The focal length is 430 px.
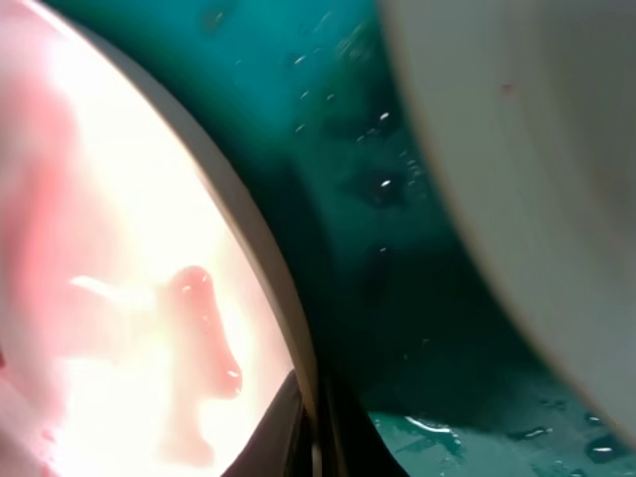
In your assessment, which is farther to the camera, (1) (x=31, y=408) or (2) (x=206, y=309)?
(1) (x=31, y=408)

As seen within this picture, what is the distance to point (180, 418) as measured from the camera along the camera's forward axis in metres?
0.124

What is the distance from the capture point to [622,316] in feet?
0.232

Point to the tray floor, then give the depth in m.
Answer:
(386, 252), 0.084 m

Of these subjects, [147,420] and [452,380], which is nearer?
[452,380]

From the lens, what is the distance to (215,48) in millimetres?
84

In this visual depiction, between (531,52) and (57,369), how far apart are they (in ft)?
0.519

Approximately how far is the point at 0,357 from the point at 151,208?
0.099m

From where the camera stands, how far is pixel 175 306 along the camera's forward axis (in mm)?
112

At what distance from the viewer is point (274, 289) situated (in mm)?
93

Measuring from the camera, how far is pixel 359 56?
7.4cm

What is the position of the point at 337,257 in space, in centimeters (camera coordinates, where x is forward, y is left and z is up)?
(8.8, -0.4, -0.4)

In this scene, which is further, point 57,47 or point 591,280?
point 57,47

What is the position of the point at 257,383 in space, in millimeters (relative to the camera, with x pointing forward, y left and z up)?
(106, 15, -36)

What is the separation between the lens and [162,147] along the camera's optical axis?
9.7cm

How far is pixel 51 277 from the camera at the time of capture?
0.419 ft

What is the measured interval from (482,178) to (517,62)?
0.018m
